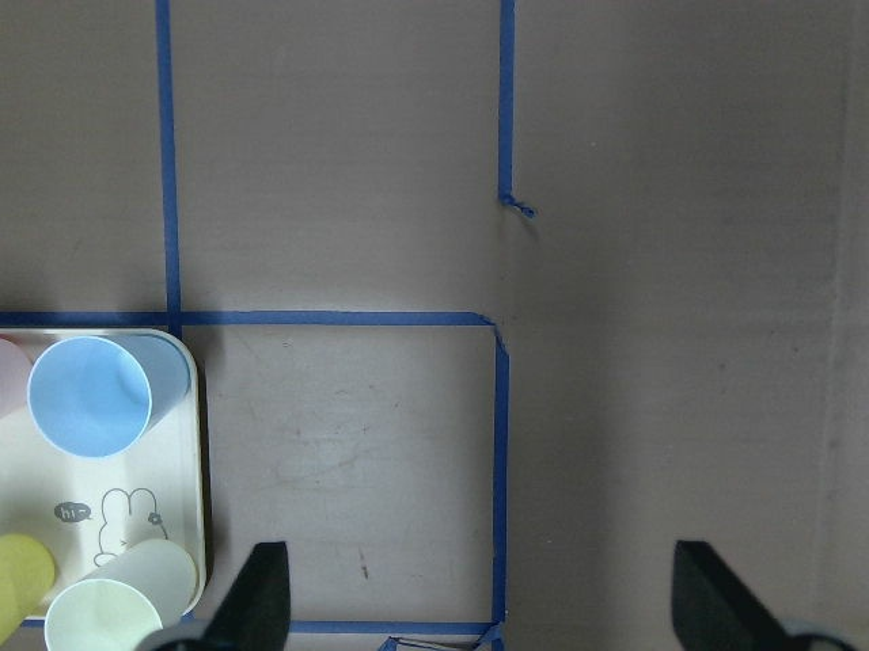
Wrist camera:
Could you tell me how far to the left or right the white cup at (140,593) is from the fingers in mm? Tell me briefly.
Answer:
Maybe 203 millimeters left.
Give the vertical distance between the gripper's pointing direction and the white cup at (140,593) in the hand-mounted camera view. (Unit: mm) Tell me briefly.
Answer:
About 137 millimeters down.
